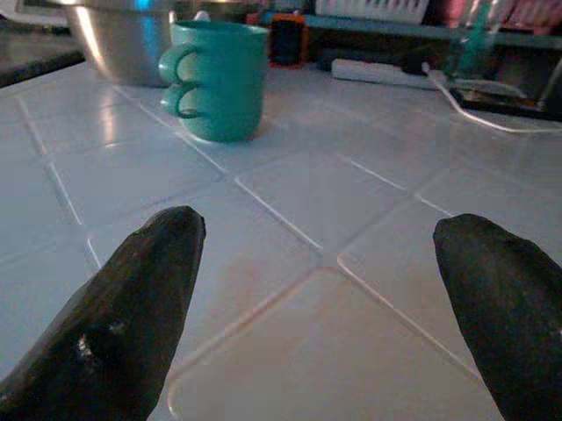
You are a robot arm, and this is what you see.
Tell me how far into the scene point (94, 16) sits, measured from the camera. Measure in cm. 40.7 cm
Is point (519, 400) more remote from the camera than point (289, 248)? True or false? false
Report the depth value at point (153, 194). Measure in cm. 23.1 cm
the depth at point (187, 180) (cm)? 25.0 cm
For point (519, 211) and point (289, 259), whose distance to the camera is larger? point (519, 211)
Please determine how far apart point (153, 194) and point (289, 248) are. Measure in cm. 10.0 cm
